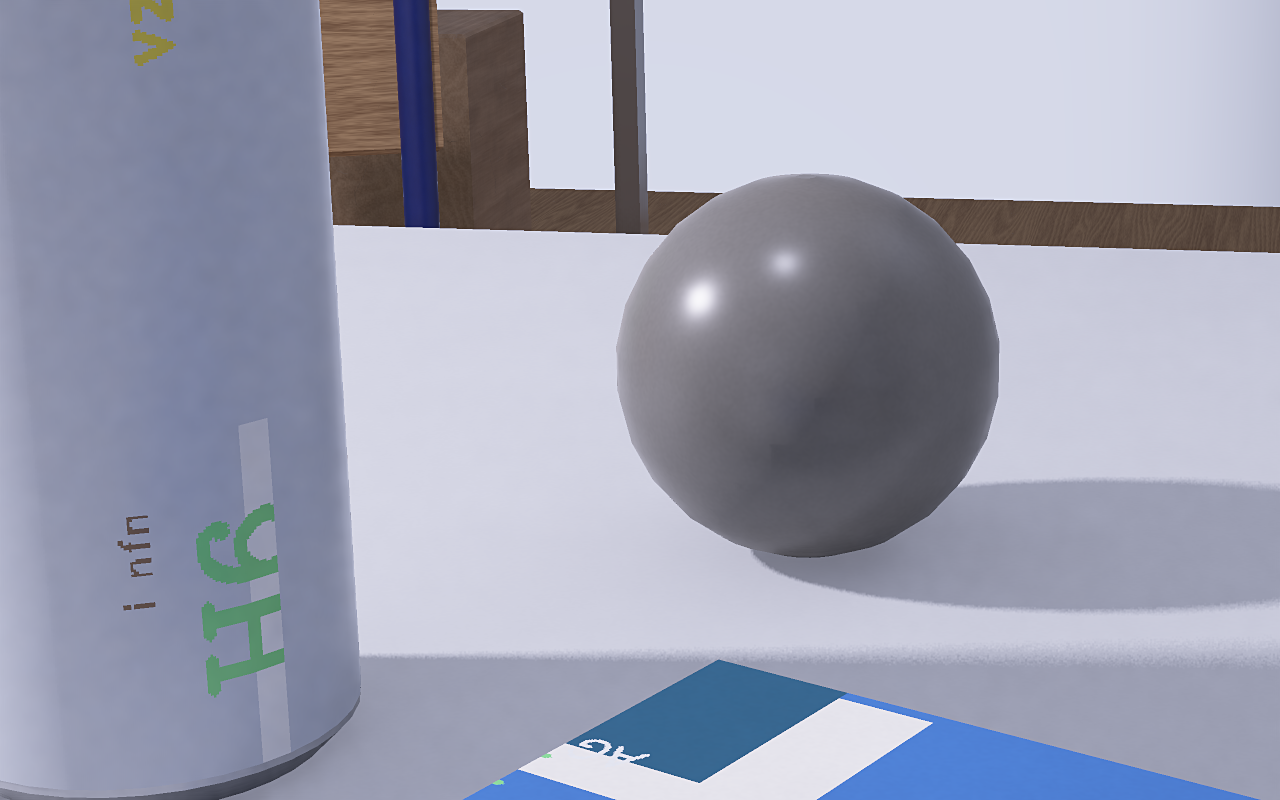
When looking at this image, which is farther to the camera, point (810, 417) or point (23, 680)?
point (810, 417)

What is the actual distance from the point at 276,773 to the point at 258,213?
68 mm

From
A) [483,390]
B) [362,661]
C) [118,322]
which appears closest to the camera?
[118,322]

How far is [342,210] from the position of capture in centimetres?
300.8

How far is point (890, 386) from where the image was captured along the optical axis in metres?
0.335

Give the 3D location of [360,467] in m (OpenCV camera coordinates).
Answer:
(-0.047, 0.011, 0.413)

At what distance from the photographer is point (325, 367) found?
0.287 metres

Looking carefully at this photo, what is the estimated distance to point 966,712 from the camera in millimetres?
308

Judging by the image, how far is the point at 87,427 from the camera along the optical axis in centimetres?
26.8

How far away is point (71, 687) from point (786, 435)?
106 millimetres

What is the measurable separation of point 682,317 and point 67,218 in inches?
4.11

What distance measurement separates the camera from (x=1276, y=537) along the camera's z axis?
36.8 centimetres

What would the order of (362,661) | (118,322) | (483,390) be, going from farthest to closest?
(483,390), (362,661), (118,322)

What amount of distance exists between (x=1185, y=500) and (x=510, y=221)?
275.0 cm

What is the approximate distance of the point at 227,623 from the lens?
0.280 metres

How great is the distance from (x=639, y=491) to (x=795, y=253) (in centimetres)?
7.2

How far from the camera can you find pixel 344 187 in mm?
2998

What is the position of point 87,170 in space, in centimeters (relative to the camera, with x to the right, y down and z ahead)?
(-5.9, -2.5, 26.1)

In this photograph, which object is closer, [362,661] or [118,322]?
[118,322]

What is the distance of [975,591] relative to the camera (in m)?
0.349

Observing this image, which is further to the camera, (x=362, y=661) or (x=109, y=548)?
(x=362, y=661)

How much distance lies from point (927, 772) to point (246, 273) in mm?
97

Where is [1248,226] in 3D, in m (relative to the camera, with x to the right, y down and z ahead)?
(1.100, -0.314, 4.400)
